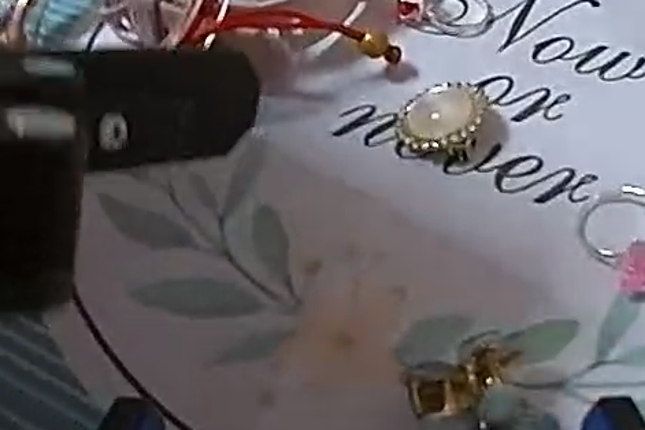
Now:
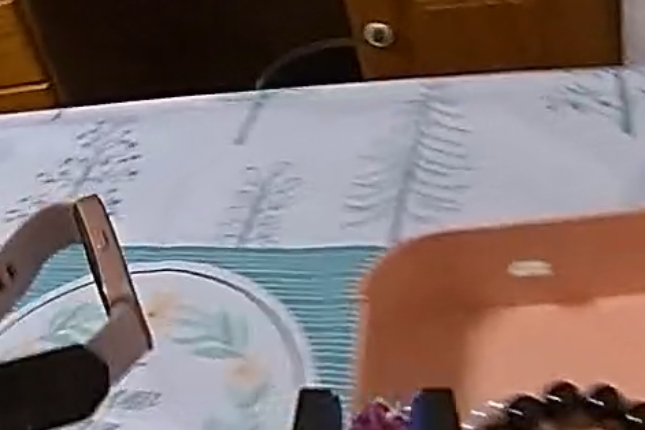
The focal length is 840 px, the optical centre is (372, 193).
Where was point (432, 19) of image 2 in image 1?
out of view
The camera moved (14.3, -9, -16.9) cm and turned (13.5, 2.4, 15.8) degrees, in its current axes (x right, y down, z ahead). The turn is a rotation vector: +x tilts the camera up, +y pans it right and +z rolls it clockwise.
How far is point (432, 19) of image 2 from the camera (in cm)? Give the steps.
In image 1: out of view, so can't triangulate
Depth ≈ 106.0 cm
